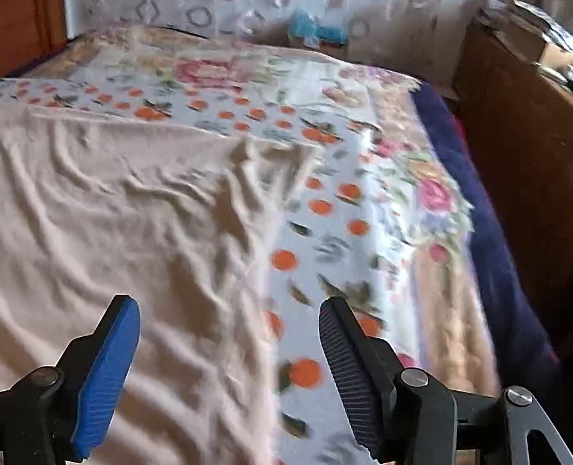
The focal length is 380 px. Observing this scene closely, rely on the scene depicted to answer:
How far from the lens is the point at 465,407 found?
7.5cm

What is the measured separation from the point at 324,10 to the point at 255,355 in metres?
2.122

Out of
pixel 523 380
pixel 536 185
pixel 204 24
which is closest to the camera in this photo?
pixel 523 380

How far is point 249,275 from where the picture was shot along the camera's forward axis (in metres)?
0.231

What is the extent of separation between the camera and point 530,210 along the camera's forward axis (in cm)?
128.8

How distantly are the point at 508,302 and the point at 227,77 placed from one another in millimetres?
1085

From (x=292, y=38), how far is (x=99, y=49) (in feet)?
3.377

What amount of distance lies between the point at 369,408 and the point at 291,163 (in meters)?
0.268

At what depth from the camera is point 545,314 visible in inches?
44.82

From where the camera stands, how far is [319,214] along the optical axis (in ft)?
0.987

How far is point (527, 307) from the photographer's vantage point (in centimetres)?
64.7

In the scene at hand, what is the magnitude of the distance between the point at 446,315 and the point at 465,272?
12.1cm

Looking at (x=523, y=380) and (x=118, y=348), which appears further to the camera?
(x=523, y=380)

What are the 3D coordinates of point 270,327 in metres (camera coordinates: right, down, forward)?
(-0.009, 0.056, 0.220)

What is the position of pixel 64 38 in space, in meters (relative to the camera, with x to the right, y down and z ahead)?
(-0.898, -0.804, 1.221)

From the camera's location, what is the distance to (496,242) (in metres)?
0.766

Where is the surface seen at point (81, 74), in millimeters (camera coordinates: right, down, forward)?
(-682, -537, 1067)

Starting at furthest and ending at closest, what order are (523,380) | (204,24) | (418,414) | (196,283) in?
(204,24) → (523,380) → (196,283) → (418,414)

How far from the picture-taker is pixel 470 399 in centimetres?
7.7

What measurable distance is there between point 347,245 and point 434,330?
16.35 inches

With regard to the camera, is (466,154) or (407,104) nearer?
(466,154)

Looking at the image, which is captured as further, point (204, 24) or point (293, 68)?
point (204, 24)

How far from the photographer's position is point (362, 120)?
3.785 feet
